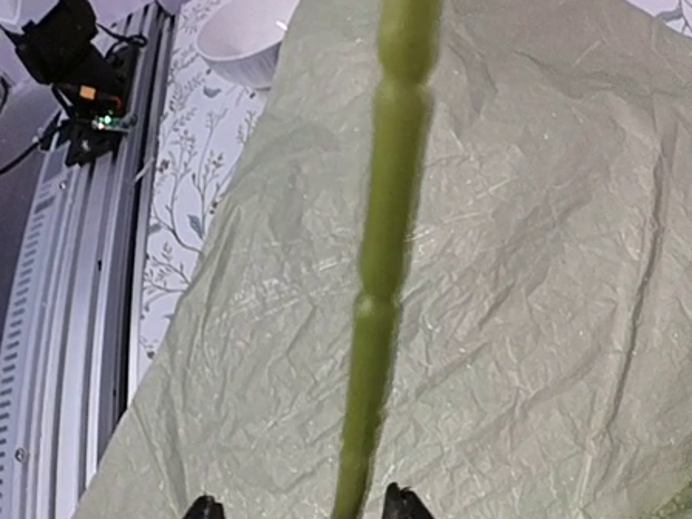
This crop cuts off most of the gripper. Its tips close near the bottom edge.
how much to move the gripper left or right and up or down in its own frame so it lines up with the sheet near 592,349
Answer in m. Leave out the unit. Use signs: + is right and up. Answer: (+0.143, -0.054)
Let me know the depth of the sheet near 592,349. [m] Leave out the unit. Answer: 0.226
